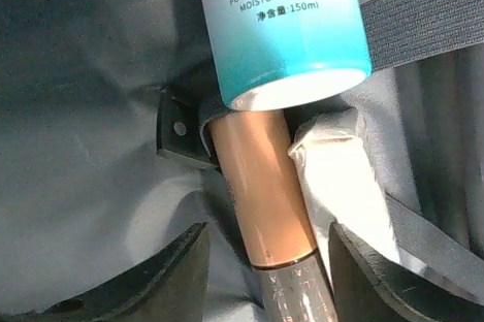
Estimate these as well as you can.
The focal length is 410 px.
(1) Suppose the copper-brown tube at (x=267, y=205) is centered in the frame; which way should the camera turn to center the white packet at (x=346, y=180) instead, left or right? Return JSON.
Solution: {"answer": "right"}
(2) From this camera angle, which side of the copper-brown tube at (x=267, y=205) should you search to find the white packet at (x=346, y=180): left or right? Return JSON.
Solution: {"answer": "right"}
(3) If the arm drove the camera straight at either of the teal-pink spray bottle at (x=284, y=14) or the copper-brown tube at (x=267, y=205) at the same speed, which would leave less time to stop before impact? Return JSON.
Solution: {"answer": "the teal-pink spray bottle"}
